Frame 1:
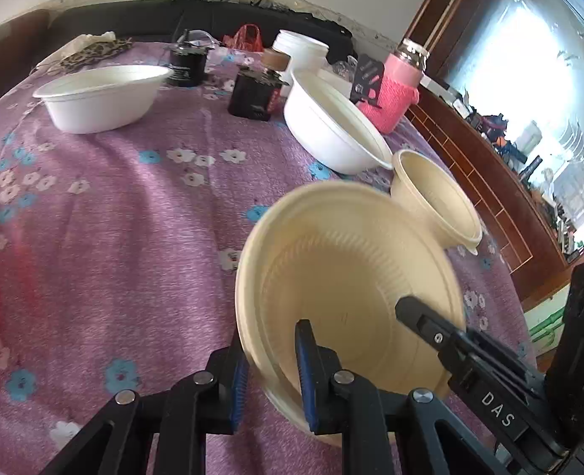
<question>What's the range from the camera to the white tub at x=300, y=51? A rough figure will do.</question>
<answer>Roughly 31 centimetres</answer>
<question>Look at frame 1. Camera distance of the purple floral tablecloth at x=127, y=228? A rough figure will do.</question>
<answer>Roughly 15 centimetres</answer>
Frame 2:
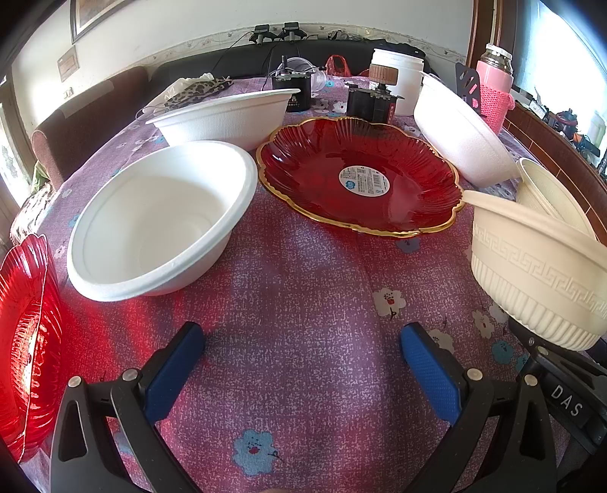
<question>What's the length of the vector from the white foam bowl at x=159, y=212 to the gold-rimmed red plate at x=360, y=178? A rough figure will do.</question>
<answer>Roughly 17 centimetres</answer>
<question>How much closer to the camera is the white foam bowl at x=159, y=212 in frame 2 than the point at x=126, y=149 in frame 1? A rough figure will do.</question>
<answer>3 centimetres</answer>
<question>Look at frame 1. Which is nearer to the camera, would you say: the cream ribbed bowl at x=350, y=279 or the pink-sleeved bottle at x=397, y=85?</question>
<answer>The cream ribbed bowl</answer>
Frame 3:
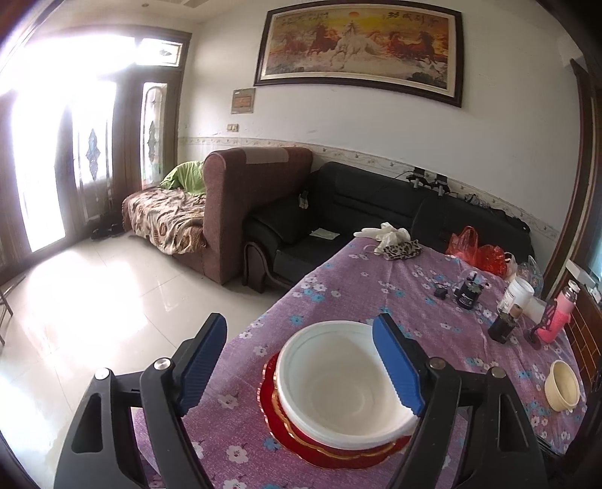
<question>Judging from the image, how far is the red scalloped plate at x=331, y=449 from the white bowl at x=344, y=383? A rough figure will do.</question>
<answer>Roughly 9 centimetres</answer>
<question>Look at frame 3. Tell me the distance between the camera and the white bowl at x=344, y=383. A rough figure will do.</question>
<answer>Roughly 23 centimetres</answer>
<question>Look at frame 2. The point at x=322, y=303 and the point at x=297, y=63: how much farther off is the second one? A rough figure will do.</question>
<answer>Roughly 15 centimetres</answer>
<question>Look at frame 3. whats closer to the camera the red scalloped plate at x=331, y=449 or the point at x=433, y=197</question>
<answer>The red scalloped plate at x=331, y=449</answer>
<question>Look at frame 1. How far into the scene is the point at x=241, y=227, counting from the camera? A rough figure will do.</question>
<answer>Roughly 19 centimetres</answer>
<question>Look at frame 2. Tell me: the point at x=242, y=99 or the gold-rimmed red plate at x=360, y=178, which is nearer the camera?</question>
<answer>The point at x=242, y=99</answer>
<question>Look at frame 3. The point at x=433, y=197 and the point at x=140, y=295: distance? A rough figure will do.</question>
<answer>Roughly 217 centimetres</answer>
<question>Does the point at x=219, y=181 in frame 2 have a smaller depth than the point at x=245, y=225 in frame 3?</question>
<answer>Yep</answer>
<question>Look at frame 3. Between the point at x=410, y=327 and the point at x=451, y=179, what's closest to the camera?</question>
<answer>The point at x=410, y=327</answer>
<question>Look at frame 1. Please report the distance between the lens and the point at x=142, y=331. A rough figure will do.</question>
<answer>Roughly 12 centimetres</answer>
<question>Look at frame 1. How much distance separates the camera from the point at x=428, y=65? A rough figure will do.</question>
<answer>Roughly 105 centimetres</answer>
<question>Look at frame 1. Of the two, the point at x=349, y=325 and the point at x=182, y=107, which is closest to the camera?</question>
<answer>The point at x=349, y=325</answer>
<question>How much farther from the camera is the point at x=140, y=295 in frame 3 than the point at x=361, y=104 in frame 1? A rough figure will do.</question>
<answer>94 centimetres</answer>
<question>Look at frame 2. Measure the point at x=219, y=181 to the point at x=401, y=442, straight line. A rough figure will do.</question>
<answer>Roughly 18 centimetres</answer>
